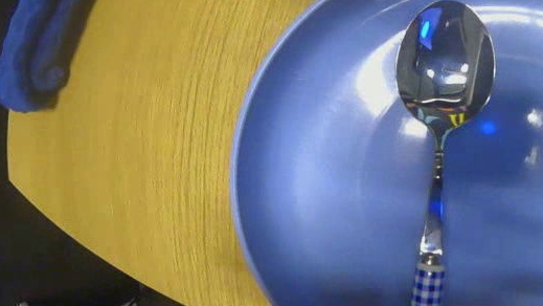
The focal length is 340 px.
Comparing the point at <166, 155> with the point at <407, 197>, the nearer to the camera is the point at <407, 197>.
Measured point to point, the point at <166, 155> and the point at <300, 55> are 0.111 meters apart.
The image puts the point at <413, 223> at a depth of 0.127 meters.
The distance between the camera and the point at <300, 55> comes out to 0.126 meters.
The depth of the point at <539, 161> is 0.102 meters.
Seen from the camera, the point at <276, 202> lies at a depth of 0.140 meters.
